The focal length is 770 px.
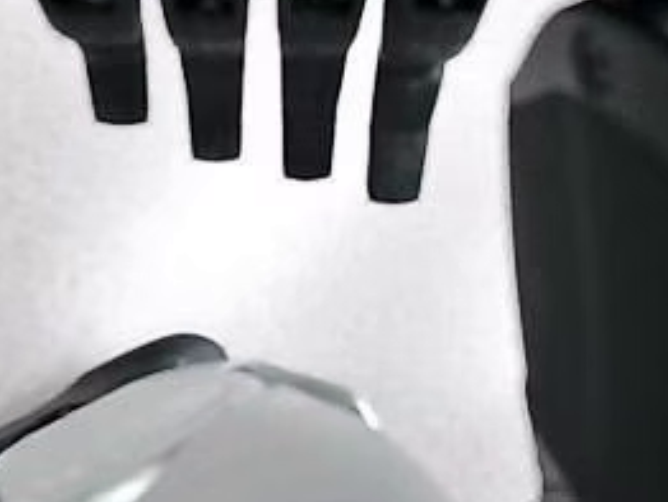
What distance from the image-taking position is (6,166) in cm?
48.1

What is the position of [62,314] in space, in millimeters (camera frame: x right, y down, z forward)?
(-177, 41, 486)

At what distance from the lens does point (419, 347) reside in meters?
0.568

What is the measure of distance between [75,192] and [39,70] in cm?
8.5

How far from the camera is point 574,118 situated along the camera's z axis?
0.065 meters

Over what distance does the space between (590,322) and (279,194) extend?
47.8 cm

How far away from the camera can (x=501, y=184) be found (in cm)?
60.2

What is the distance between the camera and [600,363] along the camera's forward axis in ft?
0.232

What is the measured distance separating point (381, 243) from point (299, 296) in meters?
0.073

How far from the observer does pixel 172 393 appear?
25.5cm

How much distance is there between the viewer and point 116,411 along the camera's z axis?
0.295 meters

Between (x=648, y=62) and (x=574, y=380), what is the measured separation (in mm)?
30

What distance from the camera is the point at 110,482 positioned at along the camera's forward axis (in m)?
0.229

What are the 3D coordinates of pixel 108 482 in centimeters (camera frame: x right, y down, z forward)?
(-6.9, 7.0, 22.9)

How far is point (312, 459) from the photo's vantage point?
149 millimetres

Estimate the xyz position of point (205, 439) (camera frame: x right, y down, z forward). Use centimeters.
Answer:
(-3.0, 4.4, 17.9)
